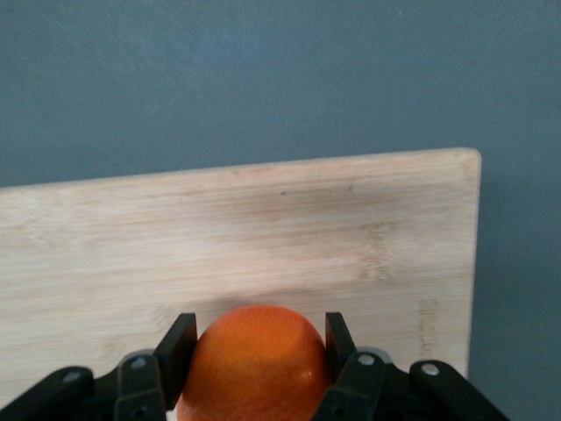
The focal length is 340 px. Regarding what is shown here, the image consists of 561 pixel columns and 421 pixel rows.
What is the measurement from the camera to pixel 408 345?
20.5cm

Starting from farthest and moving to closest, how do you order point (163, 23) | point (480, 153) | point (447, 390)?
point (480, 153) > point (163, 23) > point (447, 390)

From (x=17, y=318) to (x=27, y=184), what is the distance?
0.078m

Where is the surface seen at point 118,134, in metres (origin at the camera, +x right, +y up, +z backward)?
(-0.089, 0.043, -0.182)

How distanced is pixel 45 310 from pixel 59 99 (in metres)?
0.119

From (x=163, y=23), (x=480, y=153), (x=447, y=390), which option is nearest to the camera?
(x=447, y=390)

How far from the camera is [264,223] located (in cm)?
18.3

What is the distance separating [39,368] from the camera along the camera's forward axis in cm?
20.4

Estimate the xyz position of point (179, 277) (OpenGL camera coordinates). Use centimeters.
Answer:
(-5.8, -3.6, -19.1)

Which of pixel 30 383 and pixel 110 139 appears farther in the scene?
pixel 30 383

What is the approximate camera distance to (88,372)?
0.107 m

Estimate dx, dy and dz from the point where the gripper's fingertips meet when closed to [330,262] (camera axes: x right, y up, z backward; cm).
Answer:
(3.7, 3.5, -2.5)

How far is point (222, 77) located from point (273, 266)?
4.11 inches

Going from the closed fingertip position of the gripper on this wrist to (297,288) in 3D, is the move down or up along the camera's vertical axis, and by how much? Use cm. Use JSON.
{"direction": "up", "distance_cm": 2.0}

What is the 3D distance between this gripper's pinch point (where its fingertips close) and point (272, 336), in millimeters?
35

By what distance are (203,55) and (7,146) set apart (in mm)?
118

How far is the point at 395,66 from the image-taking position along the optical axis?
0.177 meters

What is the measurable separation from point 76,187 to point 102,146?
0.084ft

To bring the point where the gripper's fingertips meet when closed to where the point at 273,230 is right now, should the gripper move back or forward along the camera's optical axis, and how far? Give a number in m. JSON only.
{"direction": "forward", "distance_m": 0.020}

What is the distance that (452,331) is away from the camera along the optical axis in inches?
7.98

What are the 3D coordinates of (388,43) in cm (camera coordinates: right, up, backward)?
(5.5, 8.8, -17.4)

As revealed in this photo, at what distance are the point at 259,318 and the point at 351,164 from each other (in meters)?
0.090

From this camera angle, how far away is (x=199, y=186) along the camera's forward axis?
0.585 ft

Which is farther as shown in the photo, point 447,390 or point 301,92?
point 301,92

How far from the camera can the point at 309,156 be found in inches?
7.39

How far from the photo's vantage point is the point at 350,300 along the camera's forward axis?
0.196 metres
